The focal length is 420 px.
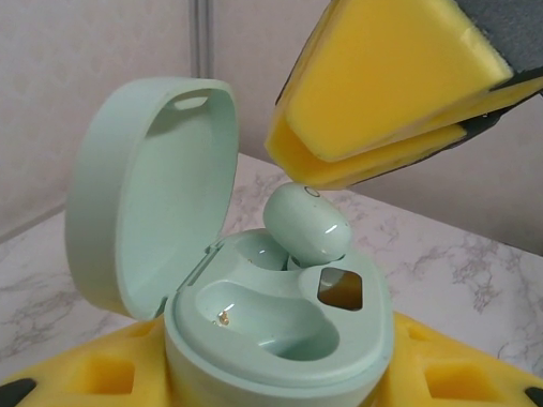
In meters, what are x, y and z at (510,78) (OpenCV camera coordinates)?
(0.043, -0.022, 0.075)

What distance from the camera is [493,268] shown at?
0.618m

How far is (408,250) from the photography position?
0.640m

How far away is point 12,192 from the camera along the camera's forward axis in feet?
1.998

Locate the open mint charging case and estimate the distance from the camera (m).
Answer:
(267, 366), 0.058 m

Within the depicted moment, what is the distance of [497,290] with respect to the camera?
22.79 inches

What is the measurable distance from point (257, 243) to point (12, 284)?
0.537 metres

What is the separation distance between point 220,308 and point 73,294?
0.506m

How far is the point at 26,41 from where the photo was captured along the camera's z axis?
551 mm

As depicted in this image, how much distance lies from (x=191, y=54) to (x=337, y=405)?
0.886 metres

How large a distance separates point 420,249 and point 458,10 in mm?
614

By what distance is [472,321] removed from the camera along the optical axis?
528 mm

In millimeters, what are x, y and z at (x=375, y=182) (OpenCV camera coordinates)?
(202, -40, 818)

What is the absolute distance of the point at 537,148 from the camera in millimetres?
653

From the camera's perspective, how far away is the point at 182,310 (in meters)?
0.070

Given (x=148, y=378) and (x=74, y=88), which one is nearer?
(x=148, y=378)

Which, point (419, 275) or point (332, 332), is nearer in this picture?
point (332, 332)

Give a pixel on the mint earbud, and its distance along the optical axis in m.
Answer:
(307,235), 0.091 m

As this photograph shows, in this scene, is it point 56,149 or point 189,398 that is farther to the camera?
point 56,149
